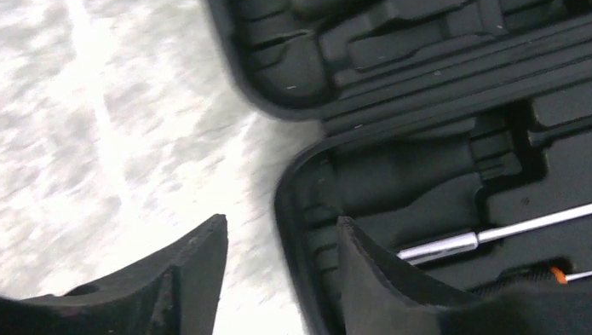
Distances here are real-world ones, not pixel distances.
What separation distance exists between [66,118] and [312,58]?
5.10 inches

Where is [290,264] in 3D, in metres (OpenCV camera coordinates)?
(-0.003, 0.043, 0.162)

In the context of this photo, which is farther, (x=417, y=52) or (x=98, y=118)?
(x=98, y=118)

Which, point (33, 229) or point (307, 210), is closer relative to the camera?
point (307, 210)

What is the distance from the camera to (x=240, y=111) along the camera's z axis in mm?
182

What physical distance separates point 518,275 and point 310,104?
0.381 feet

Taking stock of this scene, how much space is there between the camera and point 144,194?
189mm

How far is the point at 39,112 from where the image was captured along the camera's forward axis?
187 mm

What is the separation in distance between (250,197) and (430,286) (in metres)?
0.12

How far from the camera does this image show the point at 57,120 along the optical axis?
0.19 m

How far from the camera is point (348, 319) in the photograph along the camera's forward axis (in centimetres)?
10.7

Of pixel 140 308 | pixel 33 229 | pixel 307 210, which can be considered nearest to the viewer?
pixel 140 308

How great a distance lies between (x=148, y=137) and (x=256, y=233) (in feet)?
0.24

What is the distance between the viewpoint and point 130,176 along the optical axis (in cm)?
18.9

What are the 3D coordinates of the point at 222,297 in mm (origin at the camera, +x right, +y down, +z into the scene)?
(-39, 68, 193)

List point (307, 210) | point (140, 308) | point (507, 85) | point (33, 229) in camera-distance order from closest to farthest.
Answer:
point (140, 308) → point (507, 85) → point (307, 210) → point (33, 229)

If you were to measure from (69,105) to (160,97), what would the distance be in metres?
0.05

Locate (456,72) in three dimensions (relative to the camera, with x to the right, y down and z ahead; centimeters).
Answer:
(6.4, -3.8, 14.8)

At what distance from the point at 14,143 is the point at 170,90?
89mm

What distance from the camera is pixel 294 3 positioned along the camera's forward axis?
0.15 meters

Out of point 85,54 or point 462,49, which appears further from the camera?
point 85,54

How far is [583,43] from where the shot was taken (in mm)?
141

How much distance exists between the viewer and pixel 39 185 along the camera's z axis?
0.630 ft
